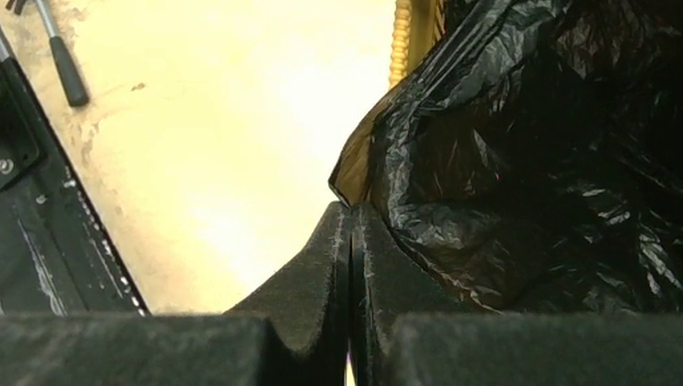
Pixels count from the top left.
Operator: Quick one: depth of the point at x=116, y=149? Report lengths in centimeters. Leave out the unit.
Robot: 52.3
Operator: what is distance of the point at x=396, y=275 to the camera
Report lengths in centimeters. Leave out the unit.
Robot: 9.5
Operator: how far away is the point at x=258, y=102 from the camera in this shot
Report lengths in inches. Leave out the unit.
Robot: 19.3
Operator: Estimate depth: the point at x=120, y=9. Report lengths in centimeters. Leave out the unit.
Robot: 55.9
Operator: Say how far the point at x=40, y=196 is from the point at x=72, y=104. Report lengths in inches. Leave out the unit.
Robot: 3.5
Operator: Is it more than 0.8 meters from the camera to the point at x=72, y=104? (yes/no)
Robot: no
